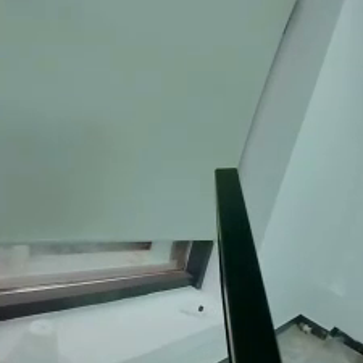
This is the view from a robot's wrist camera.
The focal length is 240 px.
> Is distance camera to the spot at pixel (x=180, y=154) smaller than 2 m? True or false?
True.
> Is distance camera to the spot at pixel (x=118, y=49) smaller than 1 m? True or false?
True.
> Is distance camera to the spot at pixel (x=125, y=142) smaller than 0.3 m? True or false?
False.
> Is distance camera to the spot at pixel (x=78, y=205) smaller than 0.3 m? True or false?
False.
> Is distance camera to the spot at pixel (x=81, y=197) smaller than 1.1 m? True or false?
True.
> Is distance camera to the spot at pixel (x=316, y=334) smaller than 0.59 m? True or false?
False.
